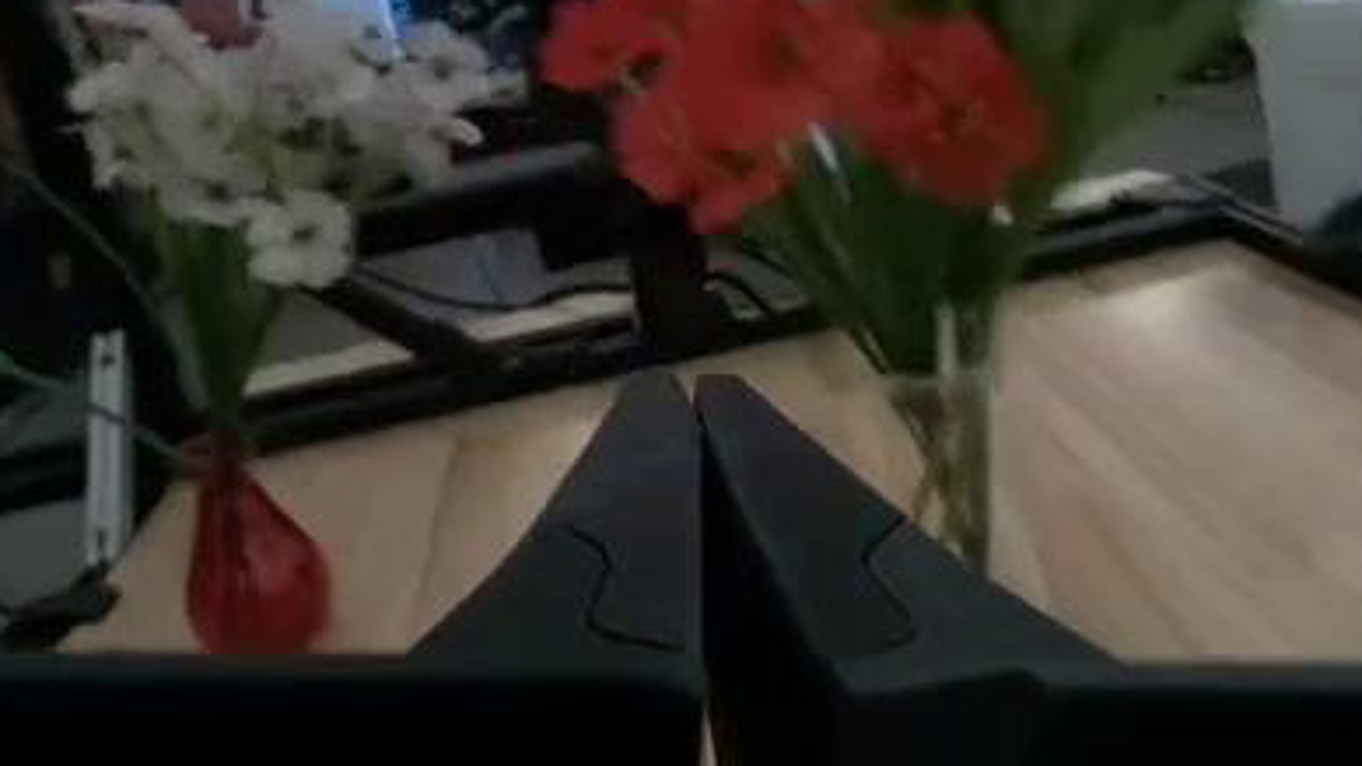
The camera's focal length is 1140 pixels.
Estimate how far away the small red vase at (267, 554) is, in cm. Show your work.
True span ≈ 5.8 cm
Edge pixels: (194, 554), (320, 554)
Apparent span = 320 - 194 = 126 px
Distance = focal length · true span / apparent span = 1140 · 5.8 / 126 = 52.5 cm
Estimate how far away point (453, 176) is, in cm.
118.9
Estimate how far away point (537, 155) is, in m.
1.210
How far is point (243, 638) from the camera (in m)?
0.519
